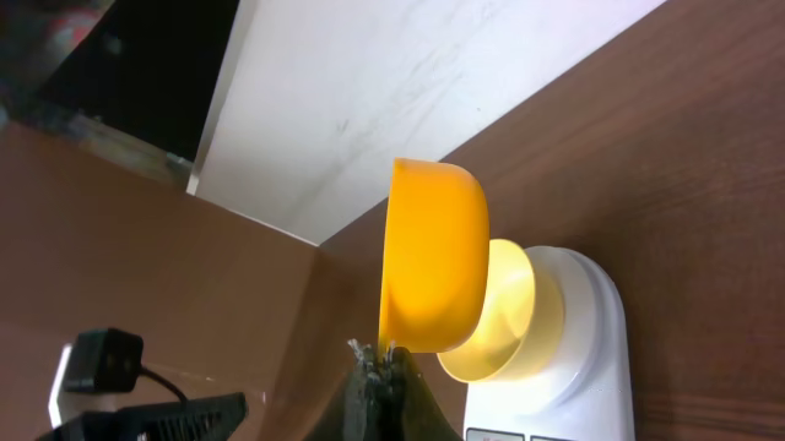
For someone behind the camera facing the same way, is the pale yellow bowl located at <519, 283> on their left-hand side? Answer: No.
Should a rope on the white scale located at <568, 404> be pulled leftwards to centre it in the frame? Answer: Yes.
